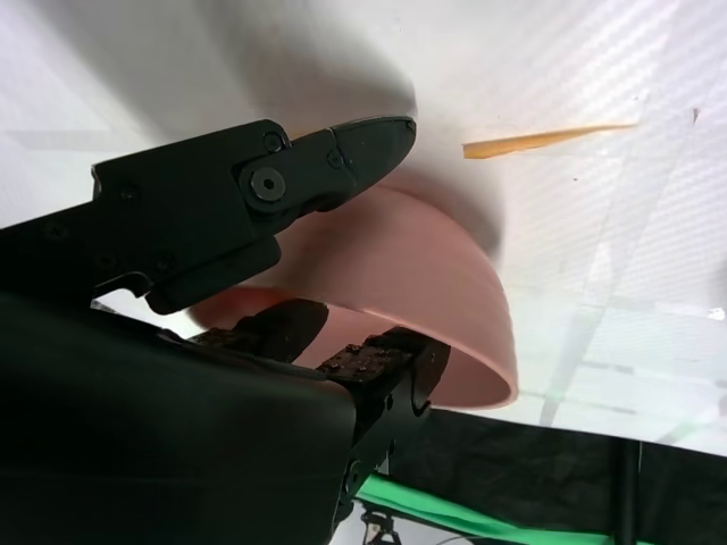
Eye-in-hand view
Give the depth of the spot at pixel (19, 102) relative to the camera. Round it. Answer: 0.18m
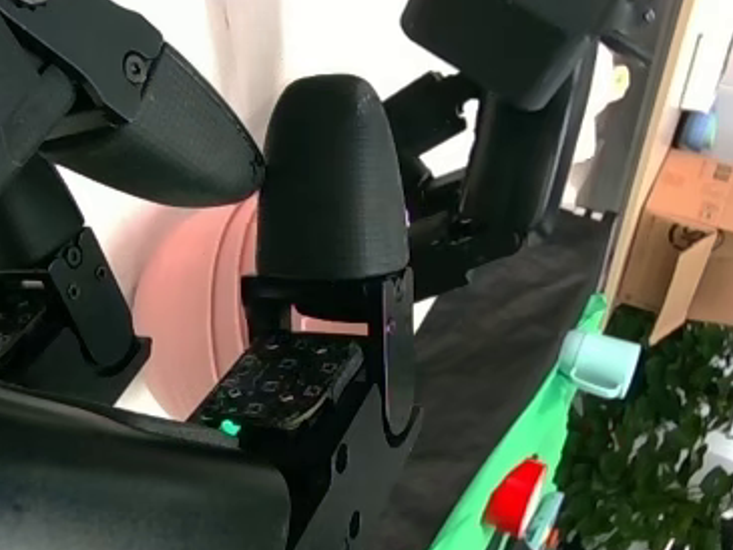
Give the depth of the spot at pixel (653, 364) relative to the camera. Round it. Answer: 3.81m
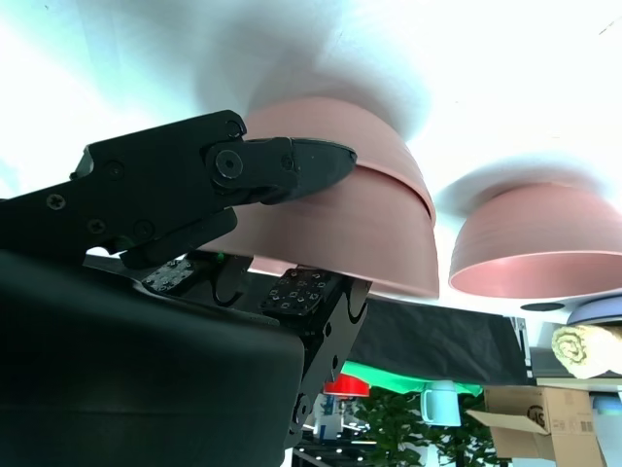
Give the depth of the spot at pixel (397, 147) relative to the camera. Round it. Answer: 0.17m
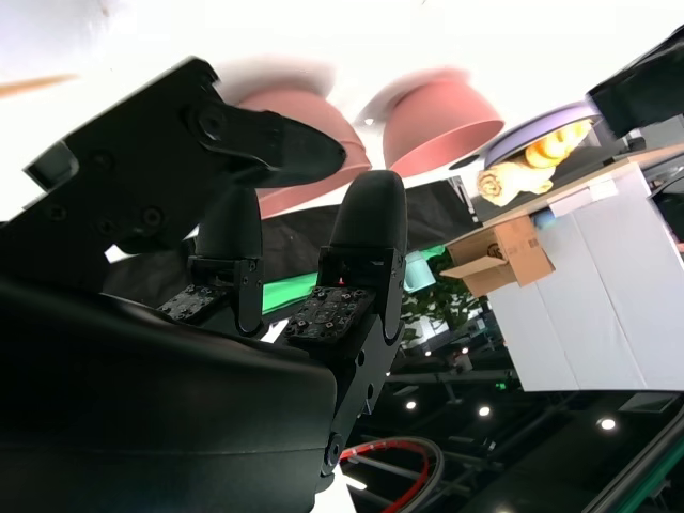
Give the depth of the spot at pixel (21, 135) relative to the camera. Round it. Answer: 0.24m
